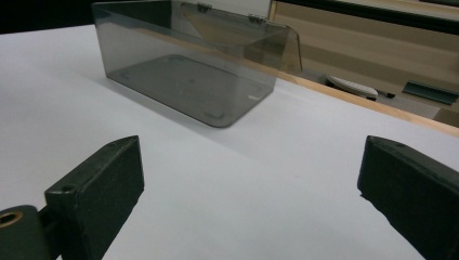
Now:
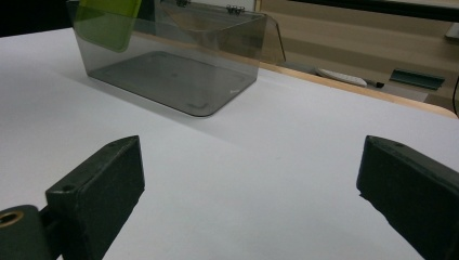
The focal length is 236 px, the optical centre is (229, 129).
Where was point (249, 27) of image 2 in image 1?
[272, 39]
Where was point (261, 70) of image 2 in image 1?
[278, 81]
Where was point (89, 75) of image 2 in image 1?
[108, 76]
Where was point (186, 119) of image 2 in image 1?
[203, 128]
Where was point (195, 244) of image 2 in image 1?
out of view
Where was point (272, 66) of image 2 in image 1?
[288, 76]
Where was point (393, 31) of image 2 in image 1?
[409, 43]
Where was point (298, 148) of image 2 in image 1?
[315, 167]
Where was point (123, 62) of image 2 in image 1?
[143, 66]
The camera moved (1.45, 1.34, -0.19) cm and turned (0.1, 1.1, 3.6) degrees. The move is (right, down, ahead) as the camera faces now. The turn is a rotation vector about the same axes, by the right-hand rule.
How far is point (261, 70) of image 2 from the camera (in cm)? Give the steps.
Same point in image 1: (278, 81)
Lens distortion: small
Corrected for the turn = (278, 81) rotated by (-0.1, -1.1, -3.6) degrees = (270, 79)
Shift in x = 270 - 261 = 9 px, too small to triangulate
Estimated depth ≈ 42.3 cm
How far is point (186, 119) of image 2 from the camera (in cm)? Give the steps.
Same point in image 1: (203, 128)
Lens distortion: small
Corrected for the turn = (203, 128) rotated by (-0.1, -1.1, -3.6) degrees = (198, 130)
Shift in x = 198 - 186 = 12 px
Pixels from centre = 198 - 229 = -31 px
Depth = (focal length · move right - pixels from centre · move ahead) / shift = (236 · 1.45 - (-31) · (-0.19)) / 12 = (342.2 - 5.89) / 12 = 336.31 / 12 = 28.0 cm
